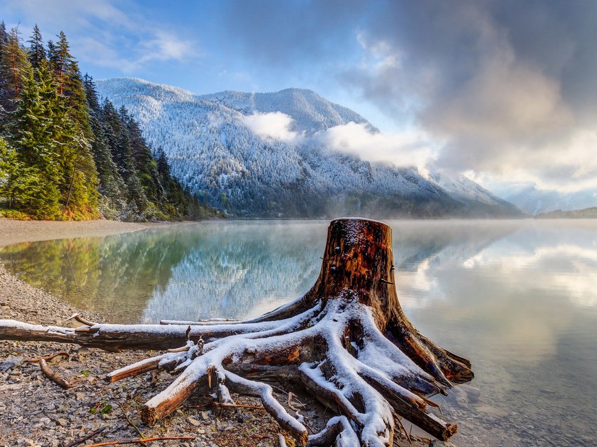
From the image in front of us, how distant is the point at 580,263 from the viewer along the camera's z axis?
1006 inches

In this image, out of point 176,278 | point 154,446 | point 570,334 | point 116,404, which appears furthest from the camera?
point 176,278

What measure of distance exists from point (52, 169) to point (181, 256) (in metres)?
18.3

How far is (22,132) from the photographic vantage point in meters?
29.9

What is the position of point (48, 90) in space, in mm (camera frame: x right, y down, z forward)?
(-22195, -11799, 30589)

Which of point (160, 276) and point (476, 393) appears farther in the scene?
point (160, 276)

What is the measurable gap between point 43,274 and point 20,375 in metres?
11.7

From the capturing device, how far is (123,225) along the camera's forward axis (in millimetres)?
47167

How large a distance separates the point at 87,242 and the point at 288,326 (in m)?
27.4

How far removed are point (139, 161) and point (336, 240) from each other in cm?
7039

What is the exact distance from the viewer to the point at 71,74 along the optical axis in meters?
37.0

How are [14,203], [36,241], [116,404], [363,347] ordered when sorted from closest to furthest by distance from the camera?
[116,404] → [363,347] → [36,241] → [14,203]

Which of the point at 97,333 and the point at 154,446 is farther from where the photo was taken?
the point at 97,333

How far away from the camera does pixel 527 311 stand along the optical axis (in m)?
11.8

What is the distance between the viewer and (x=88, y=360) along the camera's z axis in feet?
17.1

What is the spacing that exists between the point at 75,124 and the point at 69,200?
8.21 metres

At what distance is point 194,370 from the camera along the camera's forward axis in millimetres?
3767

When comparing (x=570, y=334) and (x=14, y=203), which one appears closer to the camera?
(x=570, y=334)

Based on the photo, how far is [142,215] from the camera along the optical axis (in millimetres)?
60003

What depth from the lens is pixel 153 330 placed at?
16.2 ft

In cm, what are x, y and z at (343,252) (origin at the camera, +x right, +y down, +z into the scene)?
(69, 44, 512)

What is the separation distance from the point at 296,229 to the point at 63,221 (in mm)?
50266

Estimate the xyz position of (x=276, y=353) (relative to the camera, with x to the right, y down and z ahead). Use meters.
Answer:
(-0.28, 1.68, 4.34)
